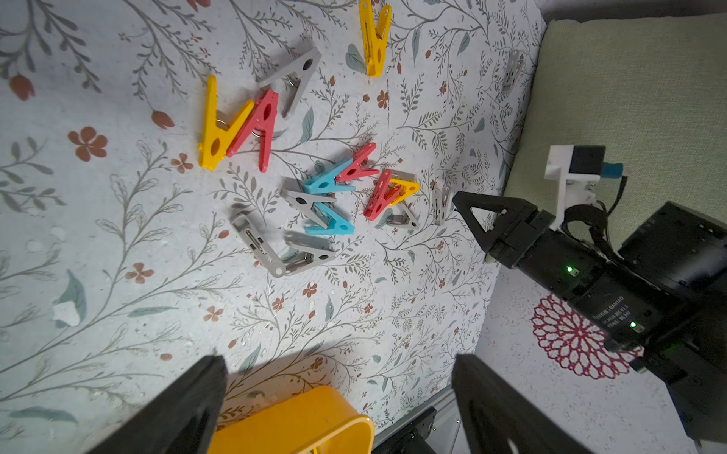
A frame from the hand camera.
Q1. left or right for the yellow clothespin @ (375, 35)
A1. right

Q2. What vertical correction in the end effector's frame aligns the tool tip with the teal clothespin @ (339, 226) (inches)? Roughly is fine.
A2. 1 inch down

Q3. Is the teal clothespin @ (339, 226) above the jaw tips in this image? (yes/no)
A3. yes

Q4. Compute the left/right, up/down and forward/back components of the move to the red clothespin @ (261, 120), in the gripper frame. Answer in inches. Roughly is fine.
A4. 2 inches to the left, 3 inches up and 5 inches forward

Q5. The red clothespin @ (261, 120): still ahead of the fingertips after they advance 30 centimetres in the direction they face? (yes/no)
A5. no

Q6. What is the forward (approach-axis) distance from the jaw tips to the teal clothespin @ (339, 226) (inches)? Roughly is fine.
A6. 7 inches

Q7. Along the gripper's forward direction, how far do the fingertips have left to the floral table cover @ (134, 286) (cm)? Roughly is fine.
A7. 7 centimetres

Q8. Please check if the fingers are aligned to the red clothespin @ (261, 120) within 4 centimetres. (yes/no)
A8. no

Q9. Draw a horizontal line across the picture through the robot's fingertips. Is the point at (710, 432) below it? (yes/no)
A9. yes

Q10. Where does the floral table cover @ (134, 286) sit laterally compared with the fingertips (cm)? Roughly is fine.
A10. 14 centimetres to the left

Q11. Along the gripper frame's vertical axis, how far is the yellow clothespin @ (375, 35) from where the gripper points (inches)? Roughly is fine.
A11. 5 inches up

